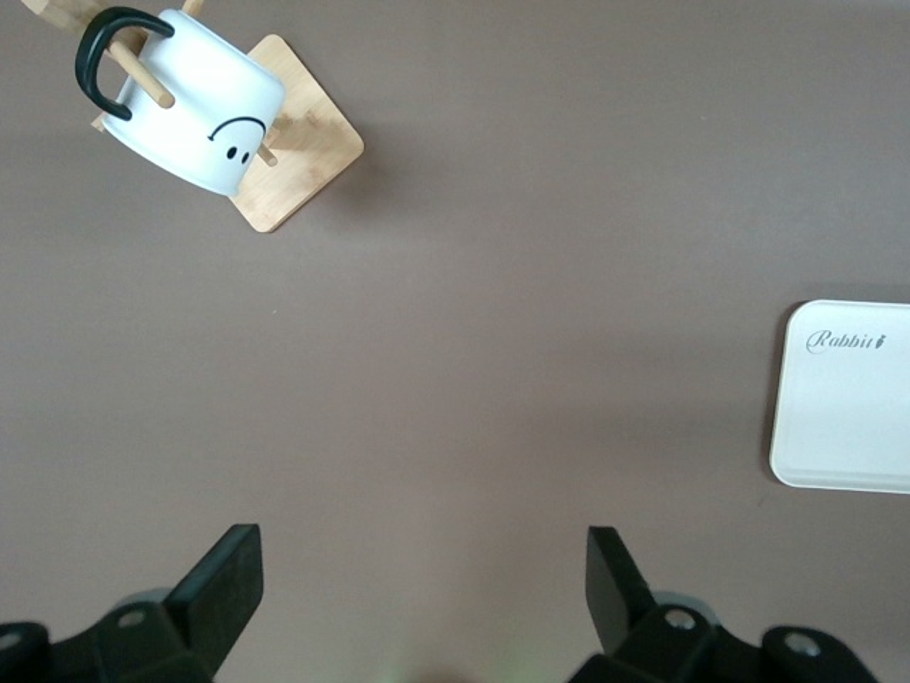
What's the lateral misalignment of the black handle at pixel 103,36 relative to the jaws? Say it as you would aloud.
Left: one hundred ninety-two millimetres.
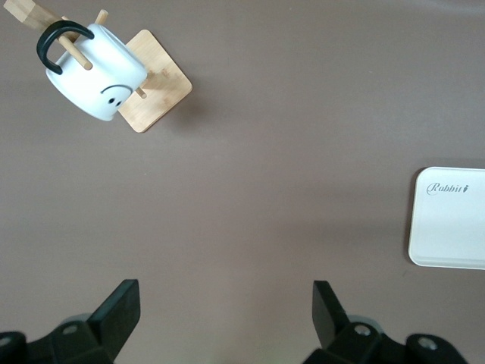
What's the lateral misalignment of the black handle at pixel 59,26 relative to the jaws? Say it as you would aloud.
Left: one hundred ninety-three millimetres.
